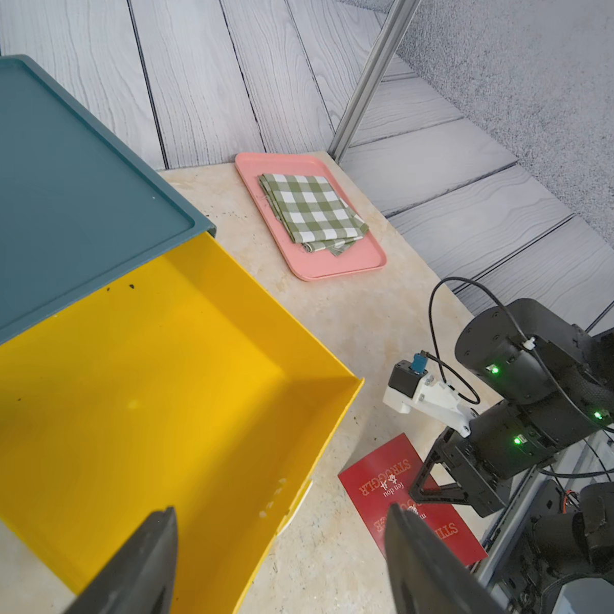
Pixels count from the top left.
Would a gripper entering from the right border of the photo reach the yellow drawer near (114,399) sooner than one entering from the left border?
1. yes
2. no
2.
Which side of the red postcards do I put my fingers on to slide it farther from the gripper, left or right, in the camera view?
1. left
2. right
1.
